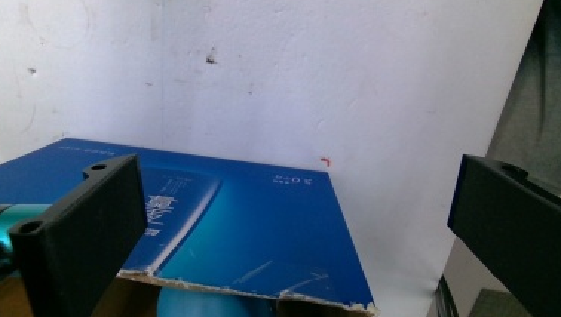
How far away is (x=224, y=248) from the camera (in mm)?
173

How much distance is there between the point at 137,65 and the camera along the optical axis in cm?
26.6

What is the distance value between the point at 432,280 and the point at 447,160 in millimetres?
136

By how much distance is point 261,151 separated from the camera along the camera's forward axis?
0.29 meters

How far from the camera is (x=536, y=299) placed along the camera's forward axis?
2.87 inches

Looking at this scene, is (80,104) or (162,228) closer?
(162,228)

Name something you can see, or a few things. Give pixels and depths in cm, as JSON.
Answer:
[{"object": "bottle", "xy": [208, 314], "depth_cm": 15.5}]

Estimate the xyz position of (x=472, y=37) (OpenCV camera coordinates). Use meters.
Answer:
(0.156, -0.098, 0.266)

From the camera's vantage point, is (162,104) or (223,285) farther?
(162,104)

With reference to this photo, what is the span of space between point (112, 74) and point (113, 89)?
12 mm

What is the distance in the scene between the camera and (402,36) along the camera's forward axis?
0.867ft

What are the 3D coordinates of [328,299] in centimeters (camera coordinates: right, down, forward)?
(2.2, 6.5, 14.9)

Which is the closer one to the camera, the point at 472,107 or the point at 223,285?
the point at 223,285

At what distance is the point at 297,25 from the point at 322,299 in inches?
8.08

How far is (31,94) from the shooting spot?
272mm

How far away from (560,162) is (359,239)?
0.24 meters

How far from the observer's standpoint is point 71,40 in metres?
0.26

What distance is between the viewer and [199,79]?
271 millimetres
